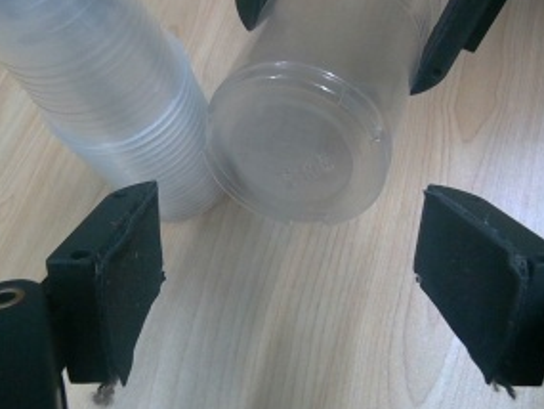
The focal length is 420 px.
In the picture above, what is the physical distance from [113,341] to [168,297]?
170 millimetres

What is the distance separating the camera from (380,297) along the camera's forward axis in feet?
0.727

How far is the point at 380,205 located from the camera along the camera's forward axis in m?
0.241

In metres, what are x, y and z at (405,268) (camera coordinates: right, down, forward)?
(0.071, 0.034, 0.225)

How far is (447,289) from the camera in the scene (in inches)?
3.66

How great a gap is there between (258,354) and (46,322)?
171 millimetres

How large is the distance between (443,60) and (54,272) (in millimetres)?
124

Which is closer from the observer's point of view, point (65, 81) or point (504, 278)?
point (504, 278)

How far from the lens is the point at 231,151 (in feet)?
0.367

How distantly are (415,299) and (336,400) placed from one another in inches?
2.54

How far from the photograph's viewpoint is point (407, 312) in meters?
0.217

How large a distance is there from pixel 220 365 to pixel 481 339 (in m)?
0.165

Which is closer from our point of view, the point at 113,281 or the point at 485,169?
the point at 113,281

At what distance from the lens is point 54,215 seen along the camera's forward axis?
0.272 metres

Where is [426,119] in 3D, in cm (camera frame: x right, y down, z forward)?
(9.4, -5.2, 25.8)

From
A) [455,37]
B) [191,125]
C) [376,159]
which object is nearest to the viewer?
[376,159]

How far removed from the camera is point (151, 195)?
98 mm

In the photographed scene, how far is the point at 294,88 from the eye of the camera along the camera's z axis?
95 millimetres

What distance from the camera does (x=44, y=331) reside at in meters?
0.059

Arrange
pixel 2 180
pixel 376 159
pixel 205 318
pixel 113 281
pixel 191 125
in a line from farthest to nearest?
pixel 2 180
pixel 205 318
pixel 191 125
pixel 376 159
pixel 113 281

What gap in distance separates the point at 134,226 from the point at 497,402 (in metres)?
0.193

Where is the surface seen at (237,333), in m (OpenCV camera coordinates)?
(-0.019, 0.070, 0.225)

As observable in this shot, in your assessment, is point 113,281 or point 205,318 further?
point 205,318
